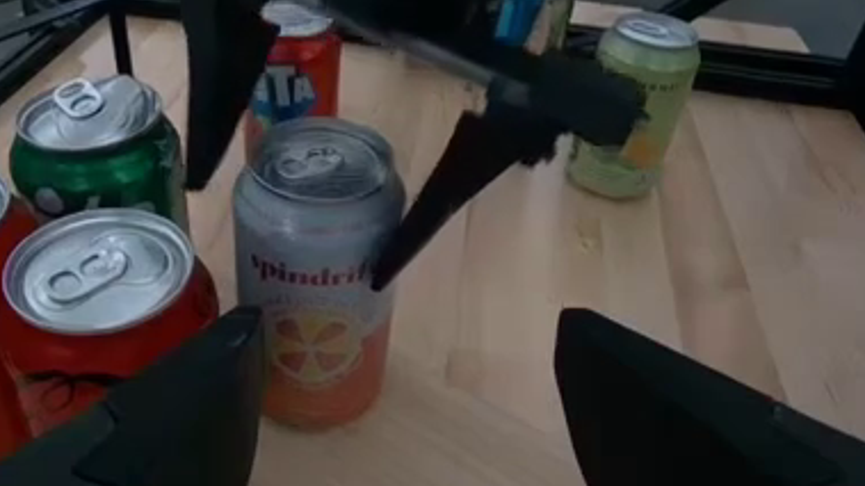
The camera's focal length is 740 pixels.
Q: In Hebrew reading order, which of the green can located at (x=101, y=142) or the pale orange-printed can located at (x=325, y=265) would be read last?
A: the green can
Q: To push the green can located at (x=101, y=142) closer to the pale orange-printed can located at (x=325, y=265), which way in the camera image should the gripper shove it, left or right?
A: right
